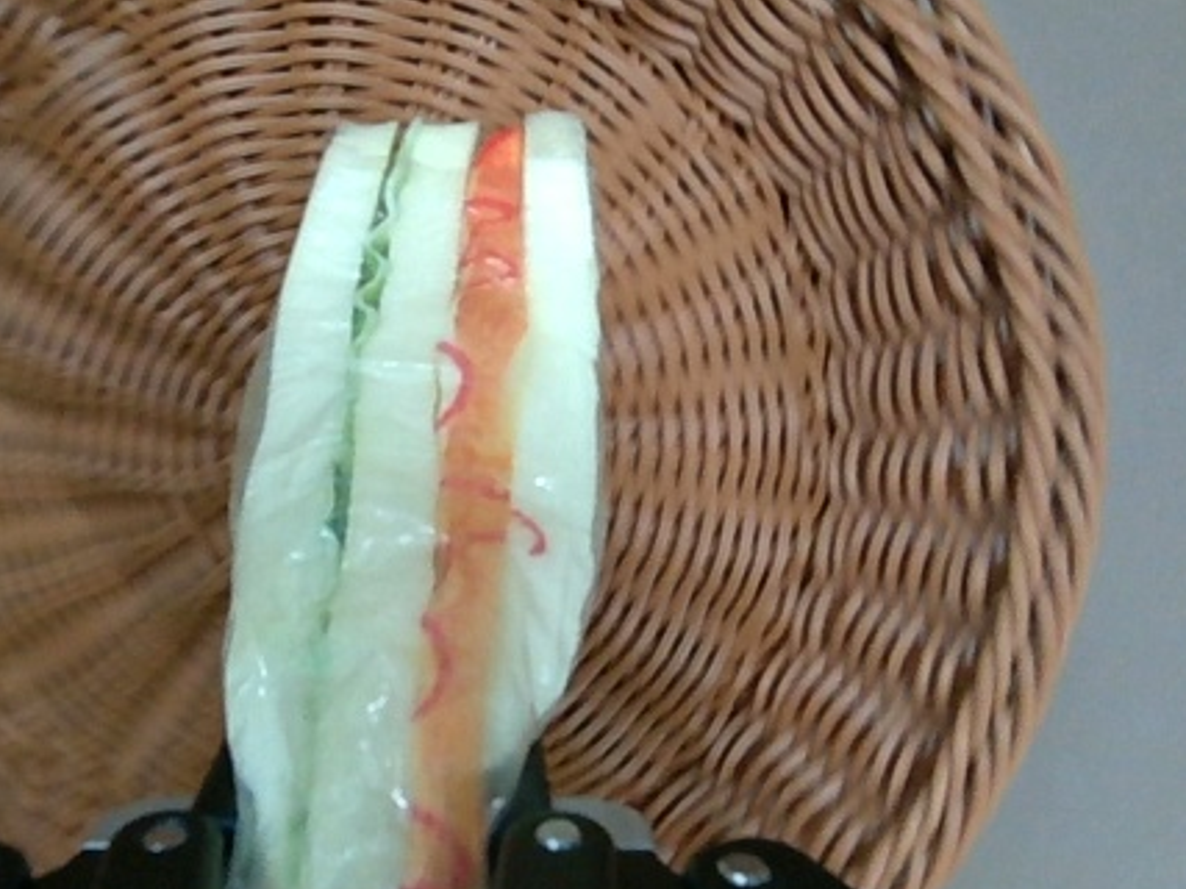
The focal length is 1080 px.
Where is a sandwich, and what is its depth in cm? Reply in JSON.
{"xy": [415, 582], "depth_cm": 13.8}
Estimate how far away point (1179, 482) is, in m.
0.251
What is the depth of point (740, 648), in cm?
24.7
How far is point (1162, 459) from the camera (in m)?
0.250
